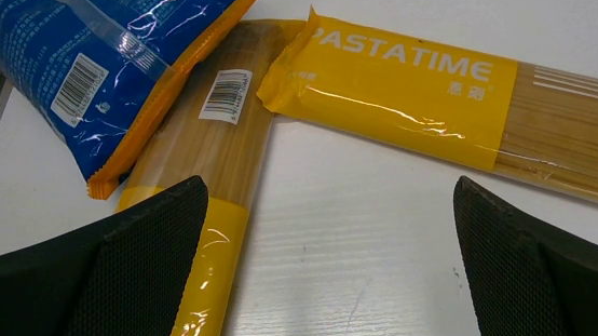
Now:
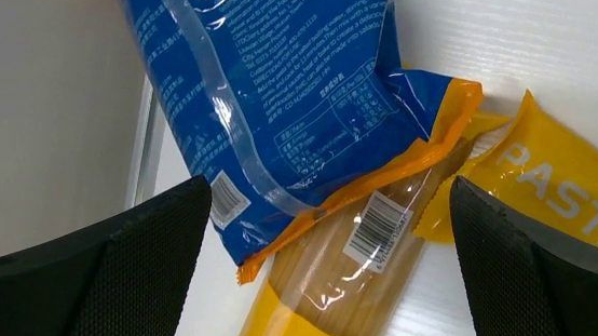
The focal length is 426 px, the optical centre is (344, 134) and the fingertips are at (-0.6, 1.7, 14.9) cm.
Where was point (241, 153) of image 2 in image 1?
[101, 30]
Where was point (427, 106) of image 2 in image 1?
out of view
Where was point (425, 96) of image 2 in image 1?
out of view
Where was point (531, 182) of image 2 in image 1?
[330, 41]
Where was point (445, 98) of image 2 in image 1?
out of view
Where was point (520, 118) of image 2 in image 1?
[312, 19]
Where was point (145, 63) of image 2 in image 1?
out of view
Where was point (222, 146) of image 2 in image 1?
[81, 39]
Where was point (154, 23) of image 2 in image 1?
out of view
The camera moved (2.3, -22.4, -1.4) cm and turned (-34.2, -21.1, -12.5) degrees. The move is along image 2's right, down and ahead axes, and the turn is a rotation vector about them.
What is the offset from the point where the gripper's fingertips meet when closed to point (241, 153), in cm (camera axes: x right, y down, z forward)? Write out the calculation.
Match in image 1: (101, 30)
Lens distortion: small
With the camera's turn undone = (101, 30) rotated by (34.2, 21.1, 12.5) degrees = (290, -346)
Parallax in y = -346 - 153 = -499 px
Pixels from centre = -346 - 134 = -480 px
Depth = (focal length × move down - pixels from centre × move ahead) / parallax = (426 × (-22.4) - (-480) × (-1.4)) / (-499) = (-9542.4 - 672) / (-499) = -10214.4 / (-499) = 20.5 cm
Right of the camera = (x - centre x) × depth / focal length = (241 - 344) × 20.5 / 426 = -5.0 cm
Down from the camera = (y - centre y) × depth / focal length = (153 - 134) × 20.5 / 426 = 0.9 cm
Offset = (right, down, depth) - fingertips = (-5.0, 0.9, 20.5) - (-0.6, 1.7, 14.9) = (-4.4, -0.8, 5.6) cm
Would closing now pinch that exact spot? no
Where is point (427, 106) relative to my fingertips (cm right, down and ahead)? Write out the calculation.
Match in image 1: out of view, so can't triangulate
Depth by eye ≈ 17.2 cm
Right of the camera = (x - centre x) × depth / focal length = (427 - 344) × 17.2 / 426 = 3.4 cm
Down from the camera = (y - centre y) × depth / focal length = (106 - 134) × 17.2 / 426 = -1.1 cm
Offset = (right, down, depth) - fingertips = (3.4, -1.1, 17.2) - (-0.6, 1.7, 14.9) = (4.0, -2.8, 2.3) cm
Would closing now pinch that exact spot? no
